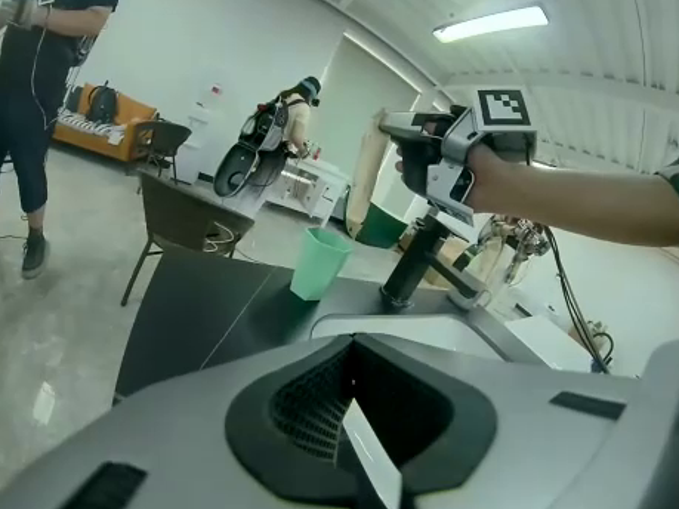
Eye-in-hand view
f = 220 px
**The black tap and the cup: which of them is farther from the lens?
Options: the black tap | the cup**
the black tap

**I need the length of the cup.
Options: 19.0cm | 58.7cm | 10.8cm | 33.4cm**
10.8cm

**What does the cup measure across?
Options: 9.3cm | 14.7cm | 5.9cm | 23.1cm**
5.9cm

